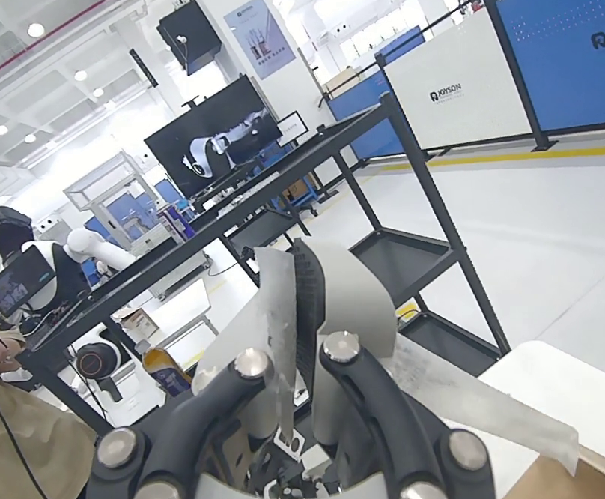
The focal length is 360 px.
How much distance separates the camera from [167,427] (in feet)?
0.23

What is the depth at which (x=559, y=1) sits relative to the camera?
1.71 metres

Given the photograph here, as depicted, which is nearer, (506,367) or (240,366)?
(240,366)

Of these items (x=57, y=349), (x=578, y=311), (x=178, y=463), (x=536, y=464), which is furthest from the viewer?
(x=578, y=311)

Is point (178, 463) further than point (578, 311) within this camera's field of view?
No

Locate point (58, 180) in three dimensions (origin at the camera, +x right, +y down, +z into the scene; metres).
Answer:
(-3.404, -0.927, 4.944)

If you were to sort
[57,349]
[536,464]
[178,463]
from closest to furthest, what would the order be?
[178,463] → [536,464] → [57,349]

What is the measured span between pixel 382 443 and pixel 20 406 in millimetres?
856

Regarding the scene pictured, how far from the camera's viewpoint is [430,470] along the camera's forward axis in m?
0.06

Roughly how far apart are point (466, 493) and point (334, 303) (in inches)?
1.87

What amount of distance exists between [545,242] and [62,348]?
5.998 feet

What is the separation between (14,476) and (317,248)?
0.81 meters

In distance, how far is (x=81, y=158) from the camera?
4940 mm

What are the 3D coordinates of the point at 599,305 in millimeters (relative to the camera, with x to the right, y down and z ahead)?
(1022, 200, 1201)

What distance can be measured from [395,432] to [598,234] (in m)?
1.88

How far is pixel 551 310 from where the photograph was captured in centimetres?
129.5

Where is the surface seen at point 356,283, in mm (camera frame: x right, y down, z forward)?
(14, 10, 97)

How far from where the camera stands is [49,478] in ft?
2.13

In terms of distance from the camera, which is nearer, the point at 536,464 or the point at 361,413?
the point at 361,413

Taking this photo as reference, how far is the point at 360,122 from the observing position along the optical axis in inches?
26.41

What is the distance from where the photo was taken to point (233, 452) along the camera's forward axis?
0.08 meters

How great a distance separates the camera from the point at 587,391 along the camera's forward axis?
51.4 centimetres

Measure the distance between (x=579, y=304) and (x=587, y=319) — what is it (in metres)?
0.08
